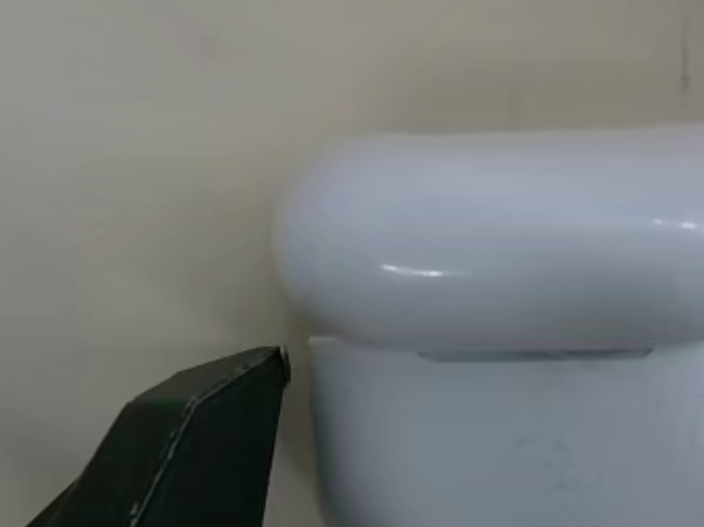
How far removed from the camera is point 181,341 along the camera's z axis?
10.7cm

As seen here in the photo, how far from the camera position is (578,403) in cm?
7.6

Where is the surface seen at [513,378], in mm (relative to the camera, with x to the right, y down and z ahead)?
(16, 11, 77)

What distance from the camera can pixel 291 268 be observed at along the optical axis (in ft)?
0.254

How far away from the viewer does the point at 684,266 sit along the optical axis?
0.228ft

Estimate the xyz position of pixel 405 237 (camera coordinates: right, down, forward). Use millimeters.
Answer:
(5, -2, 72)

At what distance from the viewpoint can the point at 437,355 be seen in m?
0.080

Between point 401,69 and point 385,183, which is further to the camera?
point 401,69

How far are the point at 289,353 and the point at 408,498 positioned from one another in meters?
0.028

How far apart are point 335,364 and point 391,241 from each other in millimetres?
20

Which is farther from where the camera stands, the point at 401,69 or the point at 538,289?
the point at 401,69

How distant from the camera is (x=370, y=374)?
84mm

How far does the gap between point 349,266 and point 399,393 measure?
0.017m

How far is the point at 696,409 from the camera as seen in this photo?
0.077m

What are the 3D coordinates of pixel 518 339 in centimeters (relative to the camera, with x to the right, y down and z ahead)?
(1.6, 0.7, 7.6)

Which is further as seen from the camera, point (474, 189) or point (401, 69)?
point (401, 69)

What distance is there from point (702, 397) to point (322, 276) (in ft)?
0.131

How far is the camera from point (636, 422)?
0.076m

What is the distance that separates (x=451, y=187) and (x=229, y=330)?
4.3 centimetres

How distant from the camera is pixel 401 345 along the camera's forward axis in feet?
0.261
